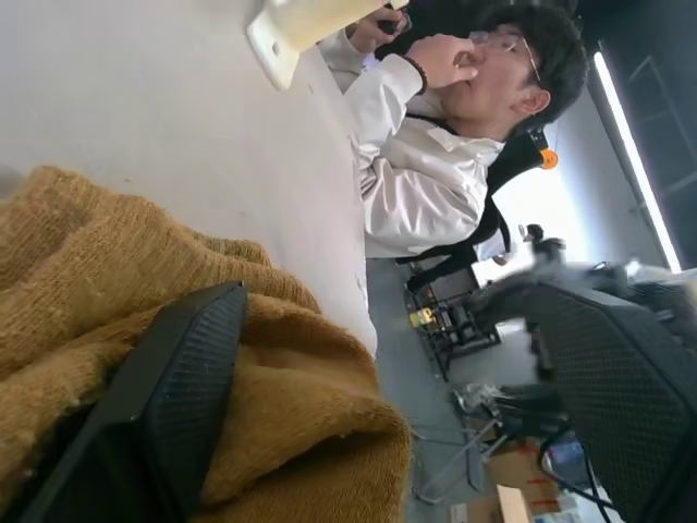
Q1. Guess how far the yellow sock seen at (x=98, y=272) is from the lens.
A: 7.8 centimeters B: 3.8 centimeters
A1. A

Q2. For the surface at (x=633, y=465) and the seated person seen at (x=436, y=165), whose distance to the camera is larger?
A: the surface at (x=633, y=465) B: the seated person seen at (x=436, y=165)
A2. B

Q3. Which is further into the scene, the surface at (x=202, y=70) or the surface at (x=158, y=215)?
A: the surface at (x=158, y=215) B: the surface at (x=202, y=70)
A3. B

Q4. How far are the yellow sock seen at (x=98, y=272) and the seated person seen at (x=436, y=165) from each other?
A: 38.7 centimeters B: 75.1 centimeters C: 283.1 centimeters D: 145.8 centimeters
A4. B

Q5. How much depth separates the surface at (x=80, y=408) from the surface at (x=141, y=274)?
A: 1.4 centimeters B: 2.8 centimeters
A5. B

Q6. What's the camera's distance to the surface at (x=624, y=313)?
A: 13.4 centimeters B: 24.5 centimeters C: 44.7 centimeters D: 7.3 centimeters
A6. D

Q7. How much distance separates the camera from the surface at (x=48, y=106)?
A: 4.7 centimeters B: 10.2 centimeters C: 21.9 centimeters
A7. B

